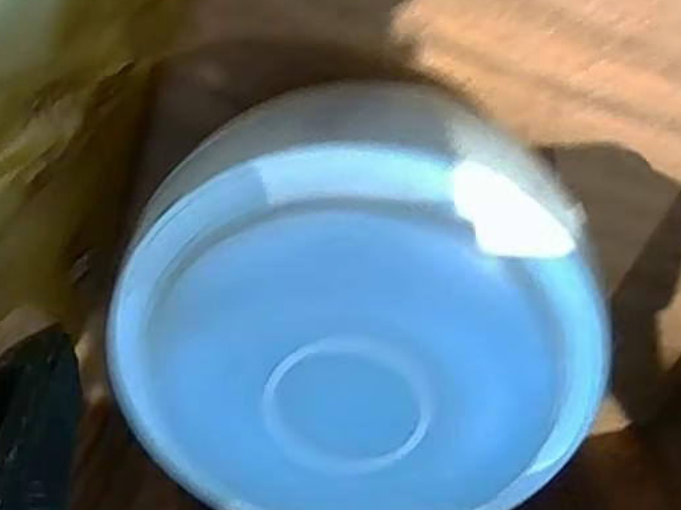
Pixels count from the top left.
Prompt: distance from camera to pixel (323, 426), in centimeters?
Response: The depth is 14 cm.

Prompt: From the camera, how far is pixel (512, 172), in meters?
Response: That's 0.13 m.

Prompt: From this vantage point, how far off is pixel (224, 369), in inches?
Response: Looks like 5 in.

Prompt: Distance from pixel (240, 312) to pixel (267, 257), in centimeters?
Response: approx 1 cm

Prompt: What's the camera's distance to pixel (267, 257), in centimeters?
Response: The depth is 13 cm.

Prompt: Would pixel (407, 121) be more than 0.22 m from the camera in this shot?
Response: No

